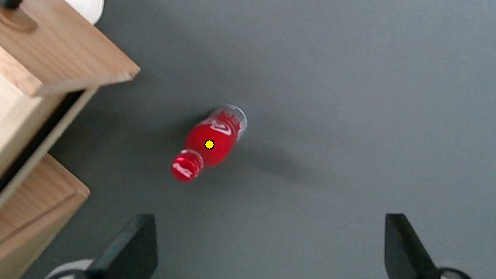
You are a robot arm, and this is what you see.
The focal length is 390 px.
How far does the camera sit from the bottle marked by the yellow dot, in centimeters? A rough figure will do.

44

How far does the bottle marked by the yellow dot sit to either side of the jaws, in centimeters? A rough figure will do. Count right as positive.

-8

